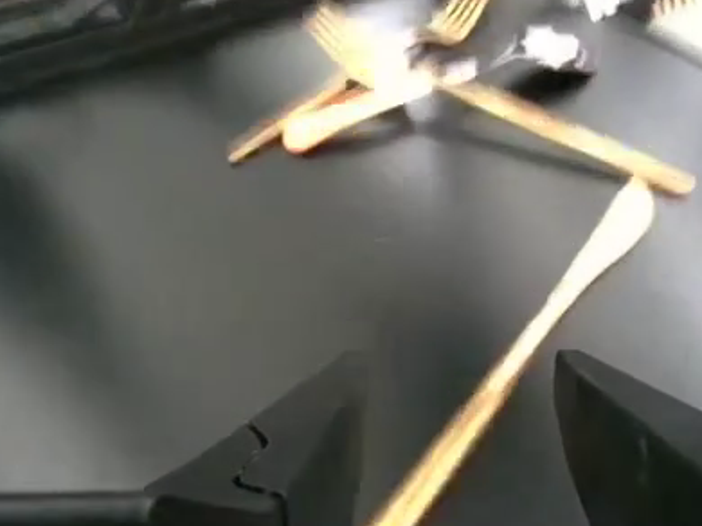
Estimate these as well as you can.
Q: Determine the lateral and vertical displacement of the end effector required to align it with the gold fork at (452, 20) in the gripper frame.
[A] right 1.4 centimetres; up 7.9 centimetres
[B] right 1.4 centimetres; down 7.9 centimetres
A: [A] right 1.4 centimetres; up 7.9 centimetres
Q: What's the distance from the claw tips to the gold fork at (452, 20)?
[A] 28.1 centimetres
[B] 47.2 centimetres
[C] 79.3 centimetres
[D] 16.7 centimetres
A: [A] 28.1 centimetres
